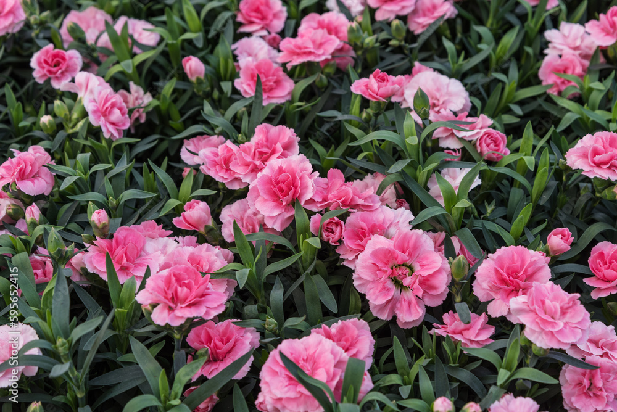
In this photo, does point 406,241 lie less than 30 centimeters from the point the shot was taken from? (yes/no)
No.
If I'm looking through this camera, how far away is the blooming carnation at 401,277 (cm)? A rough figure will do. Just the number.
41
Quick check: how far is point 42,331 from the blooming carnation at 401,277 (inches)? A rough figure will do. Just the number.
7
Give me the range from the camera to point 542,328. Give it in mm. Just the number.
373
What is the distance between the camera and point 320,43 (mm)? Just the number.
532
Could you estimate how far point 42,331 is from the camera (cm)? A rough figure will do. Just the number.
39
